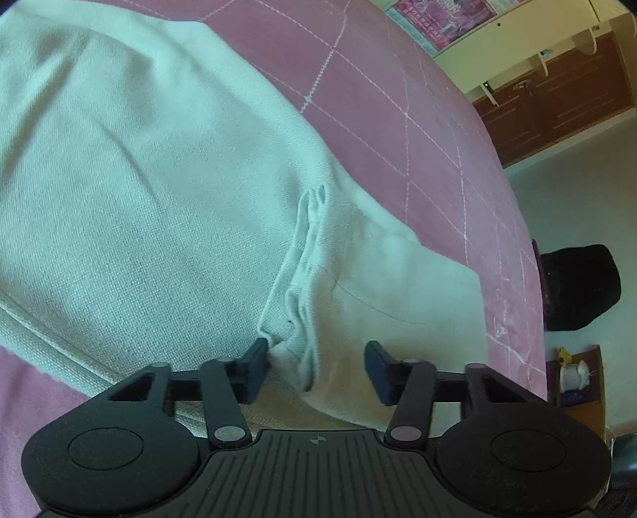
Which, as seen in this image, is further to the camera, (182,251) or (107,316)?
(182,251)

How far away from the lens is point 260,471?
46 mm

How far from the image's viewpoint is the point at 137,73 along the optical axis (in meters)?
0.163

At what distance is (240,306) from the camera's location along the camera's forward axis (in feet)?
0.529

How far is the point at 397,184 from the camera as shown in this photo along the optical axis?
34.9 centimetres

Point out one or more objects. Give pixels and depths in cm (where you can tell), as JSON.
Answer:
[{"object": "white pants", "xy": [158, 189], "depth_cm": 15.5}, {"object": "pink checked bedspread", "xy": [399, 125], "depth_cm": 41.4}, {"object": "dark bag", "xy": [579, 286]}]

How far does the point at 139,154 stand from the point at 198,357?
12.6 centimetres

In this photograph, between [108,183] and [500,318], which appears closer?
[108,183]

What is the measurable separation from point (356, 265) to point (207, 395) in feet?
0.454

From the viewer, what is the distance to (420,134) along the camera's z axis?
0.456 m

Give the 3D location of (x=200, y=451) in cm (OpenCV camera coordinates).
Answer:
(-2.6, 4.2, 5.2)

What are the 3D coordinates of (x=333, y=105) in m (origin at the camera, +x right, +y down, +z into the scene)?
(0.018, -0.183, 0.322)

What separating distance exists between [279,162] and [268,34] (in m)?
0.229

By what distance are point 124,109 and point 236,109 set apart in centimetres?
8.9

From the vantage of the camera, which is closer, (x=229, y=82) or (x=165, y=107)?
(x=165, y=107)

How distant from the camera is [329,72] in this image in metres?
0.343

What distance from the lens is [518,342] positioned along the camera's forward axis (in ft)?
1.619

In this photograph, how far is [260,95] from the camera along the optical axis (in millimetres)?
218
